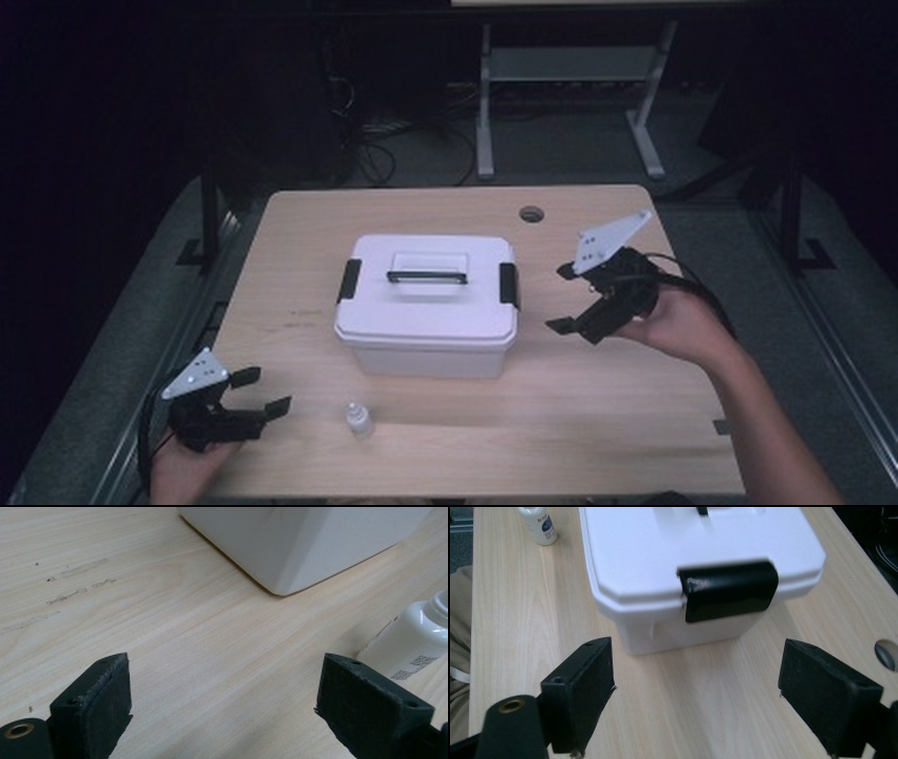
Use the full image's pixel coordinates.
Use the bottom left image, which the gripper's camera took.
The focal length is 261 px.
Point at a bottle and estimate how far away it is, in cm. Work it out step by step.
Pixel: (413, 643)
Endpoints: (401, 613), (434, 660)
Size in pixels = sqrt((434 - 401)**2 + (660 - 613)**2) = 57 px
Real size ~ 3.1 cm
Depth = focal length * real size / size in pixels = 261 * 3.1 / 57 = 14.2 cm
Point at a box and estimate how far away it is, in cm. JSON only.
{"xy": [300, 543], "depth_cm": 16.4}
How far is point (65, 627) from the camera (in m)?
0.174
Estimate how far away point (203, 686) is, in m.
0.159
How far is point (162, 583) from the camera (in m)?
0.208
